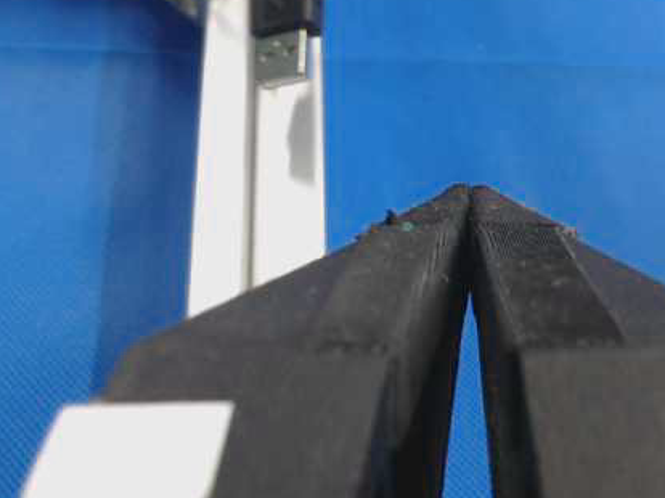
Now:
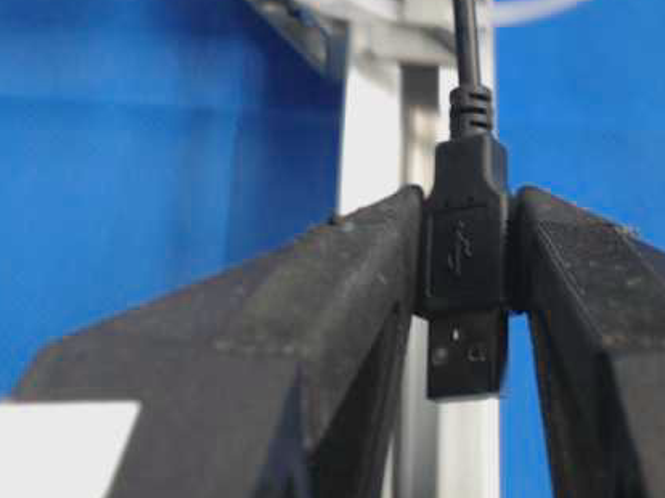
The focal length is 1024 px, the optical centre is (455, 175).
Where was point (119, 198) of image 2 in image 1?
[32, 114]
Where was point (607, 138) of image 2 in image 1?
[425, 67]
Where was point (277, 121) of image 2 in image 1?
[159, 60]
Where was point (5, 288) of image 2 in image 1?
out of view
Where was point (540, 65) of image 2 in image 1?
[371, 19]
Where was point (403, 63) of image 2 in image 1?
out of view
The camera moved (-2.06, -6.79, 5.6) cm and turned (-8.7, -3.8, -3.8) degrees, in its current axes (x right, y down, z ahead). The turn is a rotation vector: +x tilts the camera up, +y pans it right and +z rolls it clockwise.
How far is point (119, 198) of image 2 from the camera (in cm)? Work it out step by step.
In image 1: (32, 114)
Lens distortion: small
Without the rotation = (32, 114) rotated by (8.7, 3.8, 3.8) degrees = (111, -67)
Parallax in y = -67 - 198 = -265 px
Pixels from centre = -67 - 175 = -242 px
Depth = (focal length * move down - pixels from centre * move ahead) / parallax = (1024 * (-6.79) - (-242) * 5.6) / (-265) = (-6952.96 - (-1355.2)) / (-265) = -5597.76 / (-265) = 21.1 cm
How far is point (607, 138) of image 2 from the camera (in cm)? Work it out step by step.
In image 1: (425, 67)
Lens distortion: small
Without the rotation = (425, 67) rotated by (8.7, 3.8, 3.8) degrees = (506, -94)
Parallax in y = -94 - 138 = -232 px
Pixels from centre = -94 - 175 = -269 px
Depth = (focal length * move down - pixels from centre * move ahead) / parallax = (1024 * (-6.79) - (-269) * 5.6) / (-232) = (-6952.96 - (-1506.4)) / (-232) = -5446.56 / (-232) = 23.5 cm
